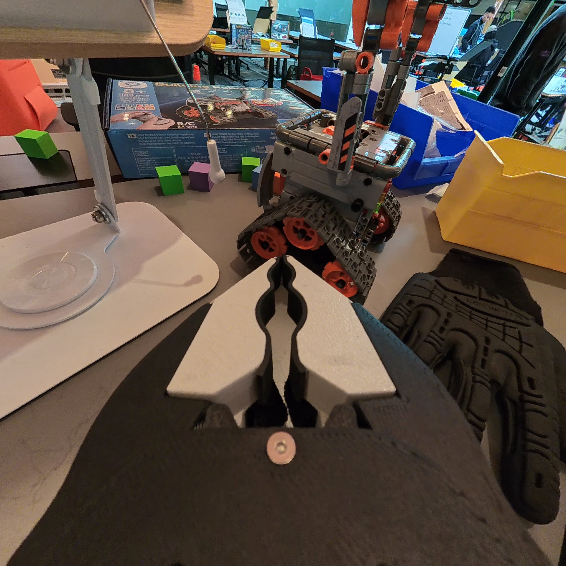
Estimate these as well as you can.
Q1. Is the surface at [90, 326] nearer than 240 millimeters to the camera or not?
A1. yes

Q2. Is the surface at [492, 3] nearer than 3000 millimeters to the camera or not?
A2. no

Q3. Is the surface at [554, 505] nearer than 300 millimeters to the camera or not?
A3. yes

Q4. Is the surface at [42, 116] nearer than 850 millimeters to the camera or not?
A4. no

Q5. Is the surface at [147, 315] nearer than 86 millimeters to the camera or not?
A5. no

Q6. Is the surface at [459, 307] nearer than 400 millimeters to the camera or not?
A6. yes

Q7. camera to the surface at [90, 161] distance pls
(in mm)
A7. 183

